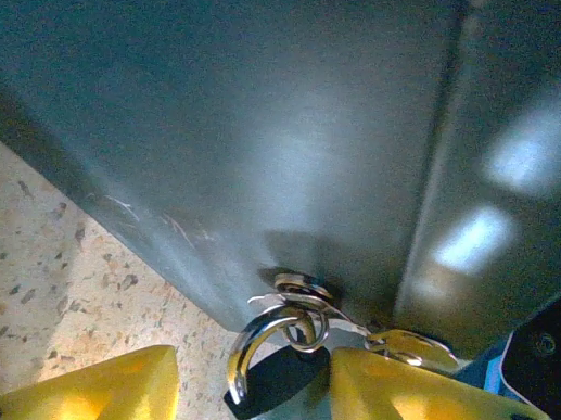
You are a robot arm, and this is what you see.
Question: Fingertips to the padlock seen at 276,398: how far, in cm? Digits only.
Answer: 0.8

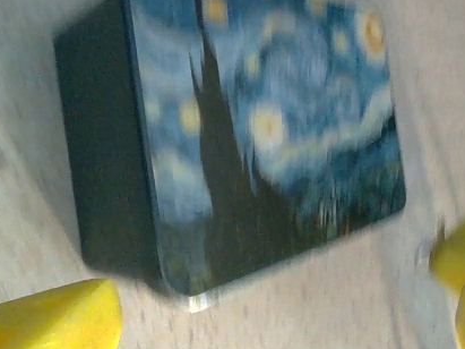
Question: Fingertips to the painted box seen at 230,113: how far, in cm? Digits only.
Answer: 9.9

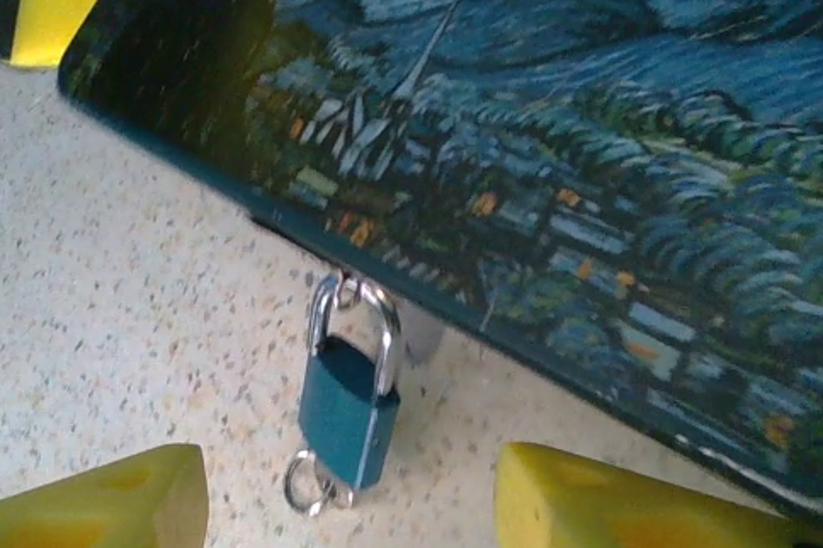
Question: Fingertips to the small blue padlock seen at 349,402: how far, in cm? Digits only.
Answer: 4.5

